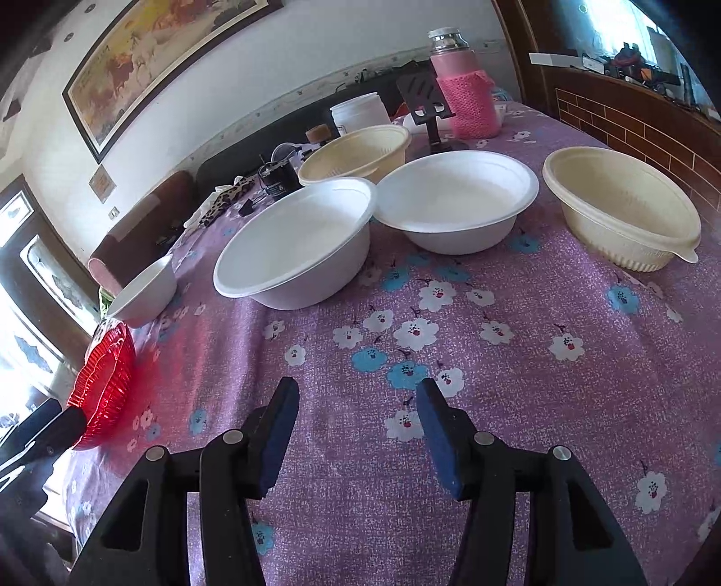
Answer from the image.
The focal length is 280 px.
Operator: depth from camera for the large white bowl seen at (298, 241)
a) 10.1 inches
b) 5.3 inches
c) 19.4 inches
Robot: a
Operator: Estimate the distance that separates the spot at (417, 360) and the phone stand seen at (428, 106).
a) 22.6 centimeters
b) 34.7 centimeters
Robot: b
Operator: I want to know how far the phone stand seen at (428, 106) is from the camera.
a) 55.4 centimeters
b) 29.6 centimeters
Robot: b
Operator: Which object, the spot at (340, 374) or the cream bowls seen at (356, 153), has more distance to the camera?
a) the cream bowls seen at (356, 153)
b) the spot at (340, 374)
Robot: a
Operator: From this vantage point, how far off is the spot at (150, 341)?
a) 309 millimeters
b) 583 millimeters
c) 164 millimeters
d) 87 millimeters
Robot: a
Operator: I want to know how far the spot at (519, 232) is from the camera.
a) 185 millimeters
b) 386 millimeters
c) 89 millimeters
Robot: a
